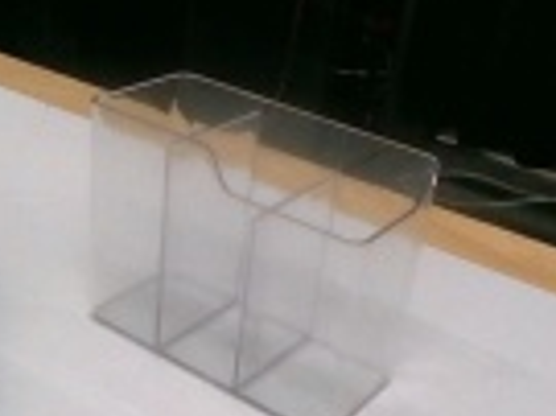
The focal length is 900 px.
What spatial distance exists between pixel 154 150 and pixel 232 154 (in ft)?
0.14

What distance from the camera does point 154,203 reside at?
1.144 ft

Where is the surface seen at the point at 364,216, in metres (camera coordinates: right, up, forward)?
(0.034, -0.004, 0.358)

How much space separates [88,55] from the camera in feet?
5.67

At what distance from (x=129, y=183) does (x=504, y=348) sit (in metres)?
0.19

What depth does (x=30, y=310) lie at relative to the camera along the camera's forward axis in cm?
39.2

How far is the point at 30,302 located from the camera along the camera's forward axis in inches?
15.72

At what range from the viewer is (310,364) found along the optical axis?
1.077 ft

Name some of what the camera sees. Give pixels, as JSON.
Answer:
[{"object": "clear organizer", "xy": [261, 245]}]

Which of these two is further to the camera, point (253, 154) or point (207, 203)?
point (253, 154)

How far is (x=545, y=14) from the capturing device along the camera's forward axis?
2.10 m

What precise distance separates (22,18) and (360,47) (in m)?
0.70

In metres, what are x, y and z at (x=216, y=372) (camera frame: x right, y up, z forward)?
(-0.025, -0.067, 0.359)

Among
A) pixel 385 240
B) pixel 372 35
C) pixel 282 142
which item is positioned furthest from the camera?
pixel 372 35

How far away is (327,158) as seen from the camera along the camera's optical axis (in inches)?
14.34

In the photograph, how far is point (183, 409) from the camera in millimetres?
345

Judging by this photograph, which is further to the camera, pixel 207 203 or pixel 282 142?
pixel 282 142

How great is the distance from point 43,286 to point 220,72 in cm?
141.2
